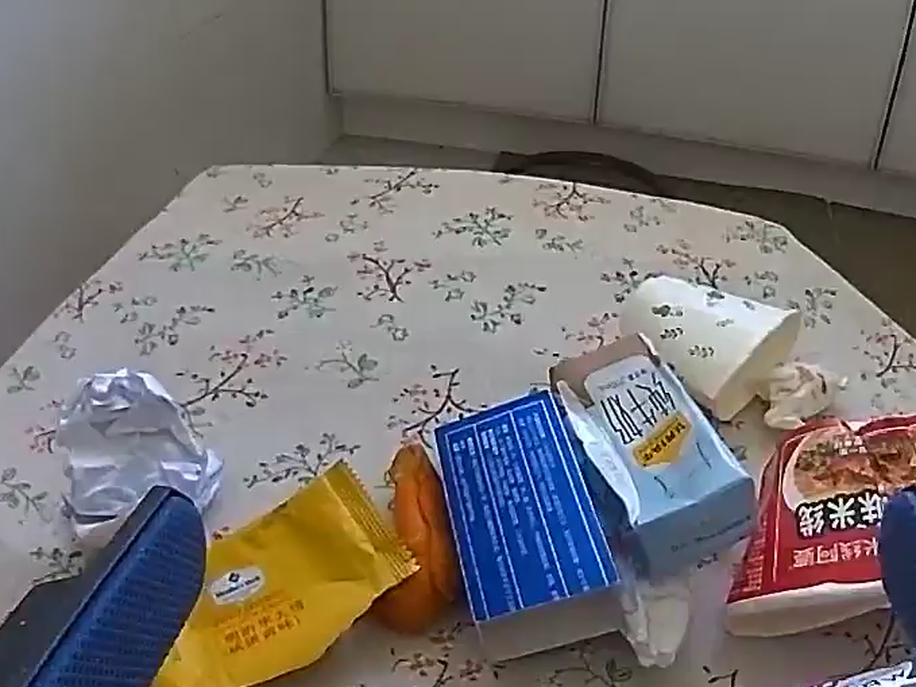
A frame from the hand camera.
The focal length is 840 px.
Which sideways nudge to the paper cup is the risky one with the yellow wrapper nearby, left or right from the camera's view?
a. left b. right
a. left
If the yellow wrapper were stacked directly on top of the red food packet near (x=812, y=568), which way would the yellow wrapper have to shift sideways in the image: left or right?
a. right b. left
a. right
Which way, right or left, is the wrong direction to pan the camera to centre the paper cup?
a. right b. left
b. left
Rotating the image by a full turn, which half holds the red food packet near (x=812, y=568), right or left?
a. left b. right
b. right
